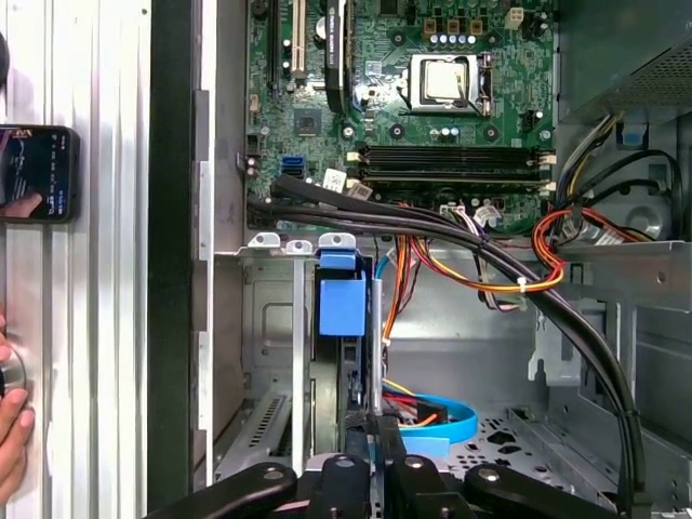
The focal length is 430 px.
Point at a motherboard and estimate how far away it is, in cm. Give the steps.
Location: (409, 102)
Endpoints: (247, 114), (553, 117)
Size in the image = √((553 - 247)² + (117 - 114)²) = 306 px
Real size ≈ 24.4 cm
Distance = focal length × real size / size in the image = 430 × 24.4 / 306 = 34.3 cm
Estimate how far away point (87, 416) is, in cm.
36.1
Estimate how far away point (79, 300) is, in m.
0.360
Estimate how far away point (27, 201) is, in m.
0.344
